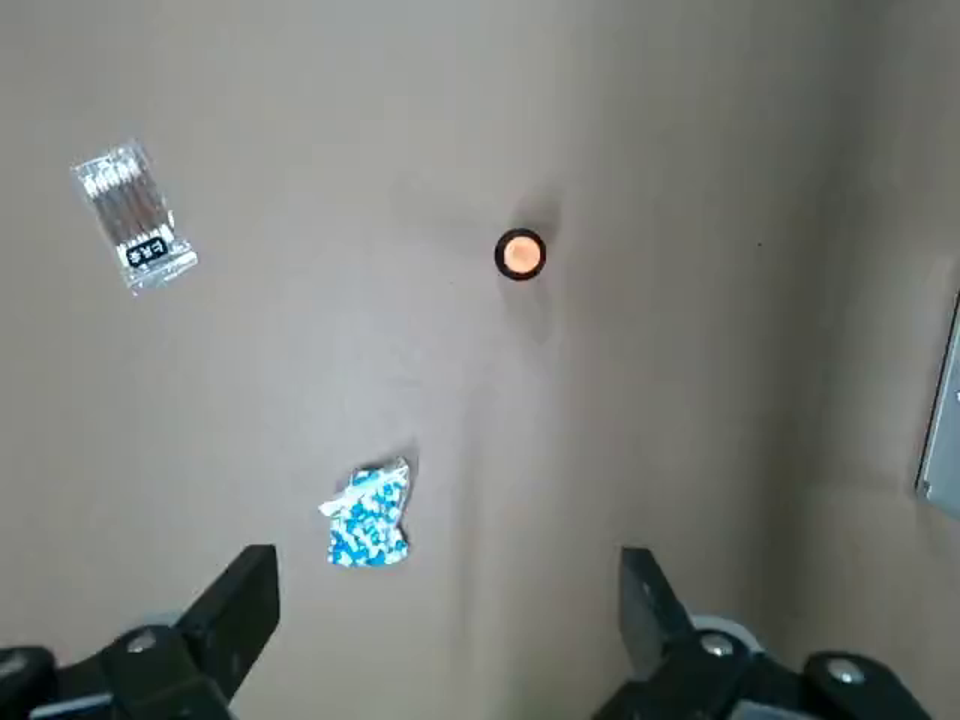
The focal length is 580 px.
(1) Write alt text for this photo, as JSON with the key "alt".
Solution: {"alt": "Small items spread out on a plain beige-grey surface, with two black gripper fingers at the bottom edge."}
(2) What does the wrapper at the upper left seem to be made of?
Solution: It seems to be made of clear, shiny plastic.
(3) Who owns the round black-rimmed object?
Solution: The photo doesn't show who owns it, so I can't tell.
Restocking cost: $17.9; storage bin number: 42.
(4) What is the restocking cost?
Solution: The restocking cost is $17.9.
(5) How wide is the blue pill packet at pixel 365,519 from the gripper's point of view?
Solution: roughly 3.5 inches
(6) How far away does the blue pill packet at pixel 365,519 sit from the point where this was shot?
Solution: roughly 23.6 inches
